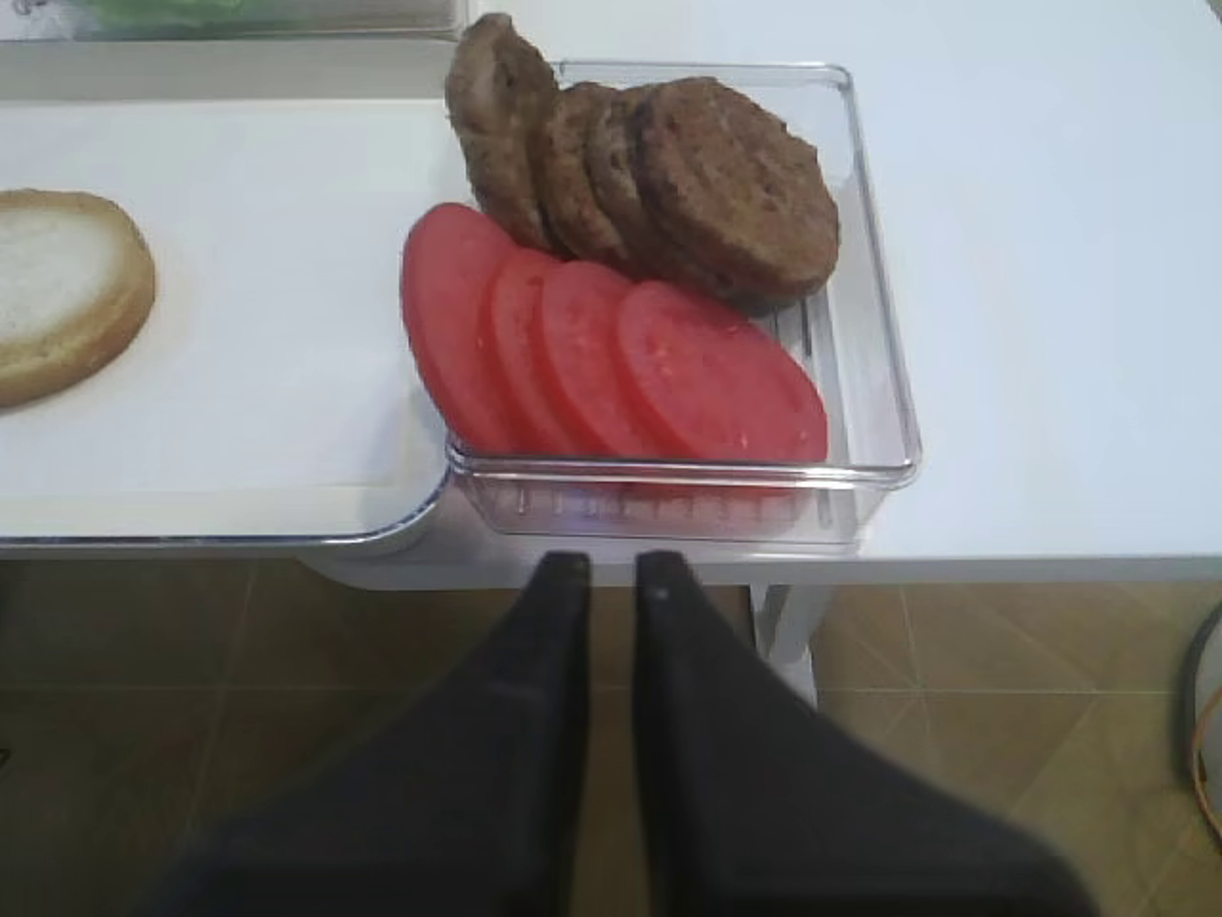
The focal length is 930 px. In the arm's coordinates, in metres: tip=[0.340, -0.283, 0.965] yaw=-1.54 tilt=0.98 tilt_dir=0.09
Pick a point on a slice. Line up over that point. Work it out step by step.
Slice: at (79, 276)
Spot straight below the gripper: (655, 849)
Error right in the picture: about -0.200 m
Error up in the picture: about 0.186 m
Picture right, in the arm's axes = (cos(yaw), sin(yaw)) = (cos(-1.54), sin(-1.54)) = (0.031, -1.000)
Picture up, in the arm's axes = (-sin(yaw), cos(yaw)) = (1.000, 0.031)
Move = error right * picture right + error up * picture up = -0.200 * (0.031, -1.000) + 0.186 * (1.000, 0.031) = (0.180, 0.206) m
Goal = tip + move = (0.340, -0.283) + (0.180, 0.206) = (0.520, -0.077) m
Distance to move = sqrt(0.180^2 + 0.206^2) = 0.274 m
Lined up before moving (within 0.02 m)? 0.274 >= 0.02, so no
